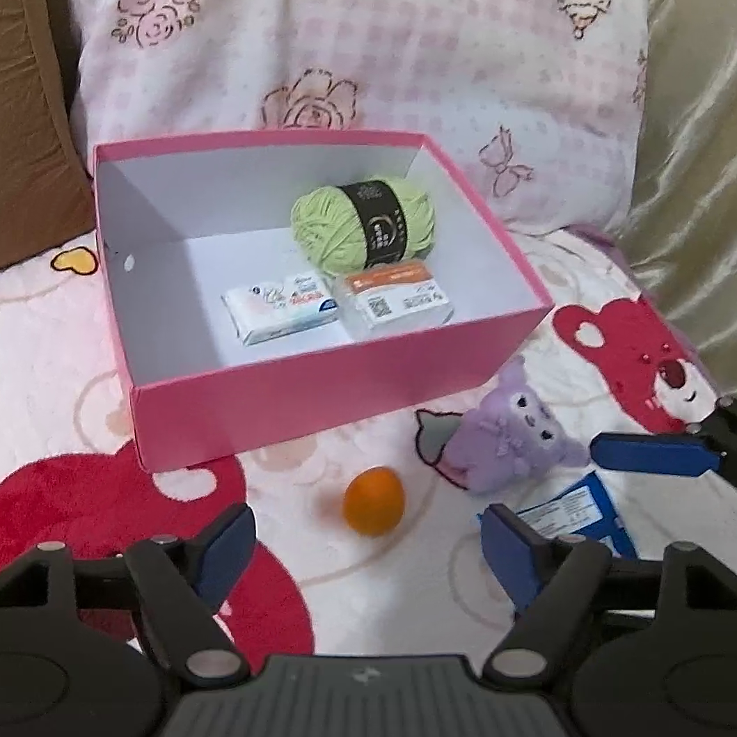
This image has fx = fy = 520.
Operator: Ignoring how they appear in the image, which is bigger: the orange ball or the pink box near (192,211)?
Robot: The pink box.
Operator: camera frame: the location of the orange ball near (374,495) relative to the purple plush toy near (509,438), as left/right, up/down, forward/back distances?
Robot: Left 0.098 m / down 0.031 m / back 0.045 m.
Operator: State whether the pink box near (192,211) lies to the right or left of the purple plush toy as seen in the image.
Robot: Left.
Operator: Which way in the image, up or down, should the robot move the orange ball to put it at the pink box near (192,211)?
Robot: Up.
